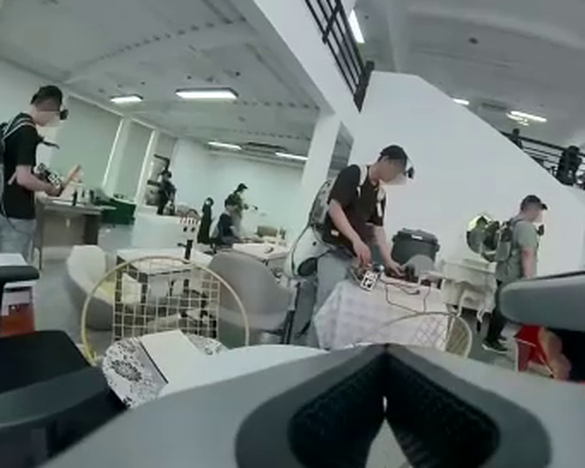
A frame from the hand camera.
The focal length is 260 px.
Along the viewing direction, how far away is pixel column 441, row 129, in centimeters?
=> about 328.3 centimeters
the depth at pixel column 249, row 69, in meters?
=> about 3.130 meters
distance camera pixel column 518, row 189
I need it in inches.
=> about 108.2 inches
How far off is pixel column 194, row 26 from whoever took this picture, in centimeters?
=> about 238.3 centimeters
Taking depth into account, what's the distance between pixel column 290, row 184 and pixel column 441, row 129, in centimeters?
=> about 369.6 centimeters
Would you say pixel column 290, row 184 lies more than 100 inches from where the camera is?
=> yes
